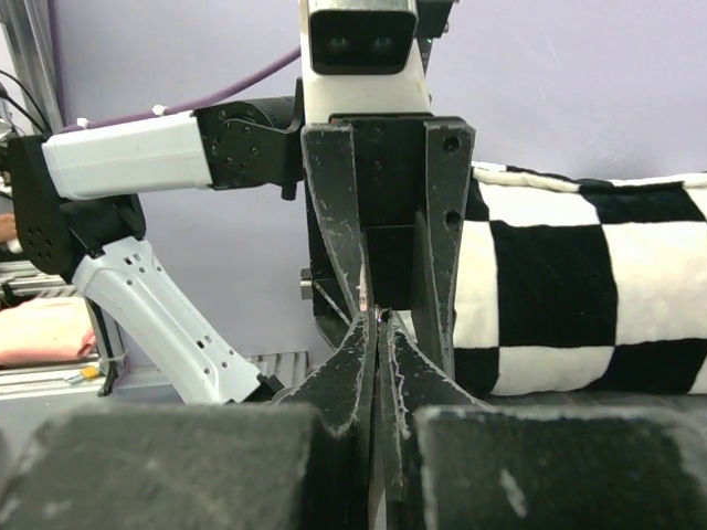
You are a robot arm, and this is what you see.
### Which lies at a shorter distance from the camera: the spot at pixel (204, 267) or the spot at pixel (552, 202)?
The spot at pixel (552, 202).

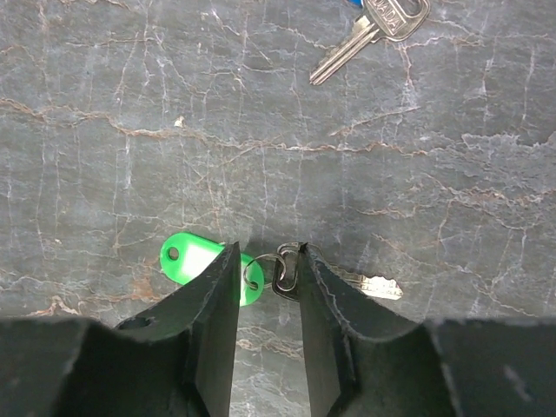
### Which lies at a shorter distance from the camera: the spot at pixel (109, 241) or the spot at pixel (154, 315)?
The spot at pixel (154, 315).

